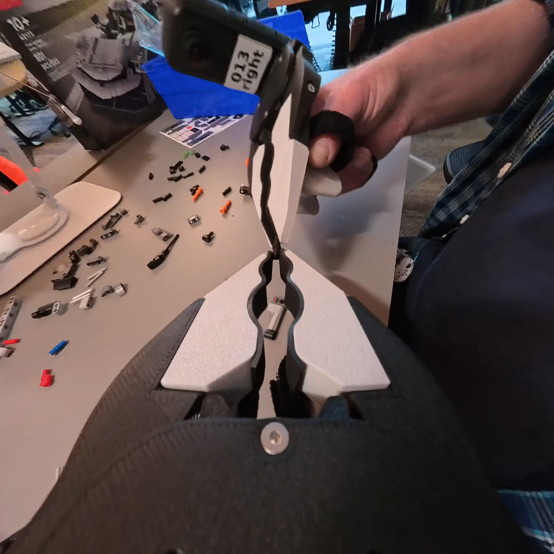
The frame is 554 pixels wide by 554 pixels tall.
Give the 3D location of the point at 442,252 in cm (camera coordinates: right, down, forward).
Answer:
(13.8, -2.0, 19.4)

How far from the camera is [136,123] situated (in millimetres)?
566

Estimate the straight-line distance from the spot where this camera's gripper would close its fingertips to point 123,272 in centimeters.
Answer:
23.4

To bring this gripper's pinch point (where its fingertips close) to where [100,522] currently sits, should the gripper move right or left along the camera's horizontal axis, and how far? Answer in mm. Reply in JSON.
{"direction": "left", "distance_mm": 30}

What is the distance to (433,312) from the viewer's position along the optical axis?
17.3cm

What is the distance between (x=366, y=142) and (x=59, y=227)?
0.449 metres

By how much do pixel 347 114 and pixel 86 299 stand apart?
31.8cm

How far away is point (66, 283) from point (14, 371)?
10.1cm

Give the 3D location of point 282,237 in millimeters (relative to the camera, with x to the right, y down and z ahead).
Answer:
(4, -26, 150)

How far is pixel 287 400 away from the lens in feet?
0.542

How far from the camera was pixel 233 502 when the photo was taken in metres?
0.041

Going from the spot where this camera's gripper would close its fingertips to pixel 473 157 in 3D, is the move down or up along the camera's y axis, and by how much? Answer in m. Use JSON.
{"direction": "up", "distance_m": 0.105}

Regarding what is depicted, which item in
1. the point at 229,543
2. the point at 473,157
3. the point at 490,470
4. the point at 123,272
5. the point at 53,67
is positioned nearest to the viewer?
the point at 229,543

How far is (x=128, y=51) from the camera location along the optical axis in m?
0.505

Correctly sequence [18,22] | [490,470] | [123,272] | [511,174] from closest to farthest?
1. [490,470]
2. [511,174]
3. [123,272]
4. [18,22]

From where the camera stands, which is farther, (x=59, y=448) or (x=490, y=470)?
(x=59, y=448)

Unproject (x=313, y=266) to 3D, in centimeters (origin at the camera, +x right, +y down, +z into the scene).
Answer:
(3.7, -1.1, 24.0)

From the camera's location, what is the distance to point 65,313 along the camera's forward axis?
0.267 m

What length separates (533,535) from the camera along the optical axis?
8.9cm

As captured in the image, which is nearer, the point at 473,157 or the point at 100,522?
the point at 100,522

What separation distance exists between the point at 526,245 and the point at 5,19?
72.3 centimetres

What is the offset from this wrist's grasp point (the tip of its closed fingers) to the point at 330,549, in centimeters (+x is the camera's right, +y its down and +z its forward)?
(0.8, 5.8, -11.5)

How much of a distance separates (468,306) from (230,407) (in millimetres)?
157

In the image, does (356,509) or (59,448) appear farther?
(59,448)

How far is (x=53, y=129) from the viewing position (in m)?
3.380

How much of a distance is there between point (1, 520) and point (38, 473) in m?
0.030

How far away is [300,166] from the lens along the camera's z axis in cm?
15.0
